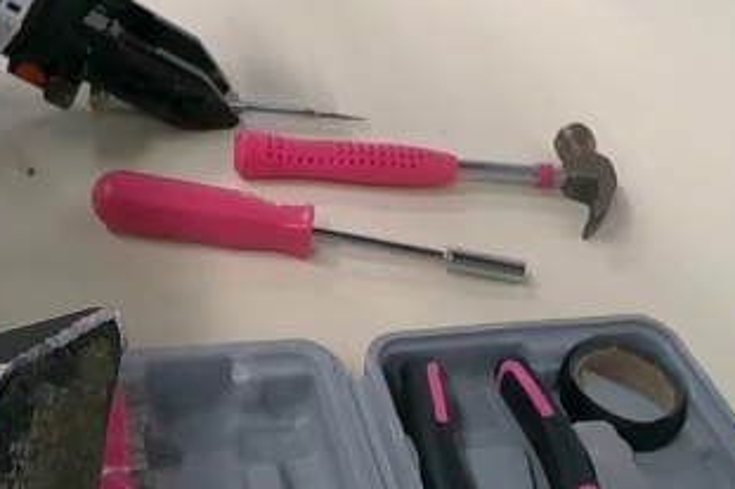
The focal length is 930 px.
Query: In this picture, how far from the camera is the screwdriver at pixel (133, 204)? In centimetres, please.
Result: It's about 36.0 cm away.
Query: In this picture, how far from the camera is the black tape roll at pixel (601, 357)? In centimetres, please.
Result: It's about 32.6 cm away.
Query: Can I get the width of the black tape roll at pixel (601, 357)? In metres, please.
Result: Somewhere near 0.043 m.
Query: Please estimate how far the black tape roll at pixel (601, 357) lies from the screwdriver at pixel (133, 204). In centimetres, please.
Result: About 18.6 cm, straight-line.
